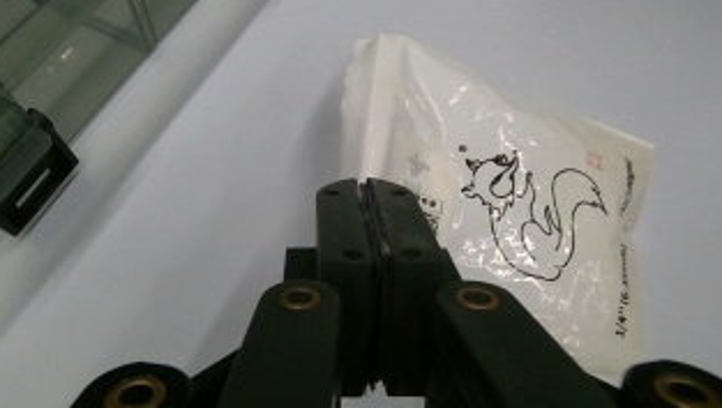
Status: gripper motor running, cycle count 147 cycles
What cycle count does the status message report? 147 cycles
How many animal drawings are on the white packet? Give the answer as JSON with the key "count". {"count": 1}
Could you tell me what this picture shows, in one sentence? A black gripper with its jaws closed is in front of a shiny white packet with a line drawing of a bushy-tailed animal, lying on a pale surface.
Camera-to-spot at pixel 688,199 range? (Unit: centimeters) 15.9 cm
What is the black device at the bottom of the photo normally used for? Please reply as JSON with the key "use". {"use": "gripping and picking up objects"}
